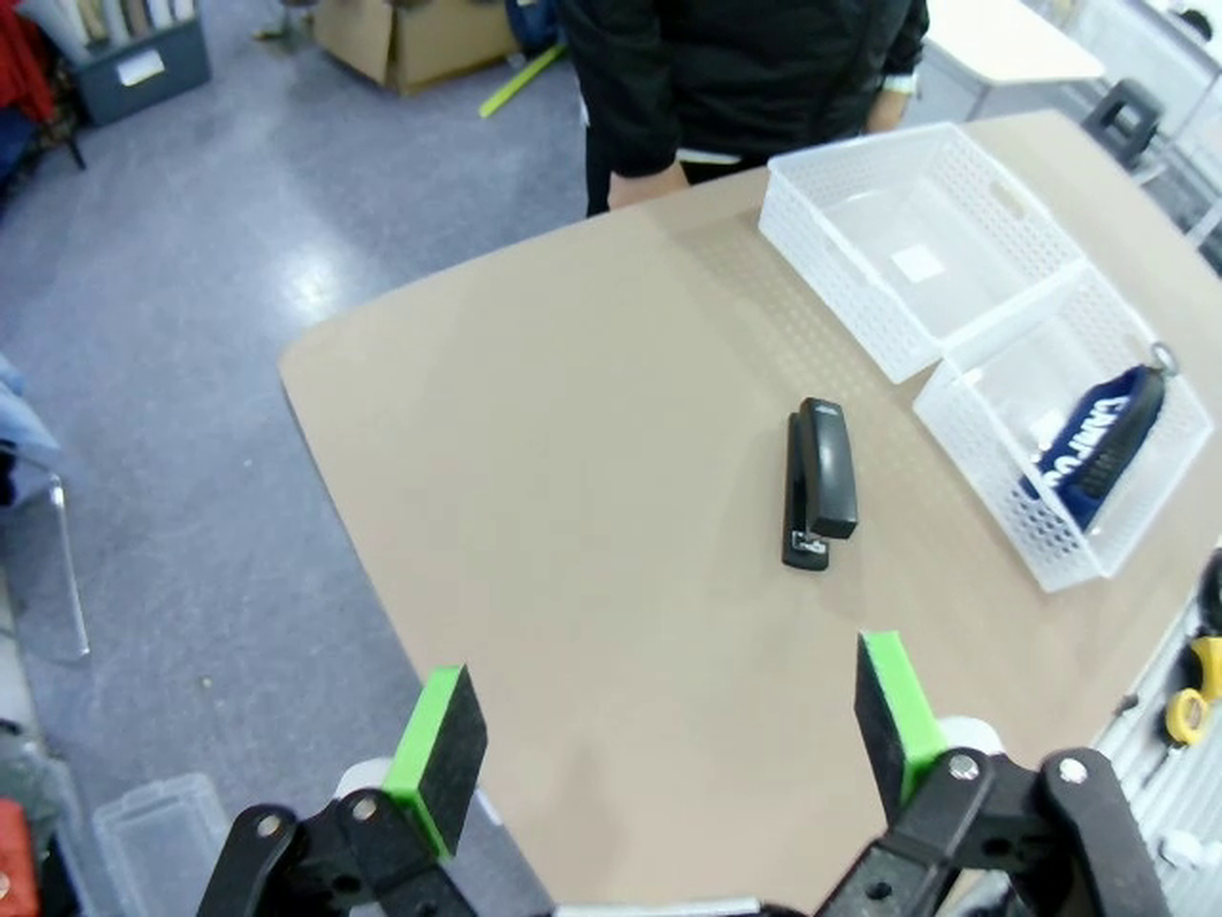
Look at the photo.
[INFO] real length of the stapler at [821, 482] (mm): 119
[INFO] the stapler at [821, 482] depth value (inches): 17
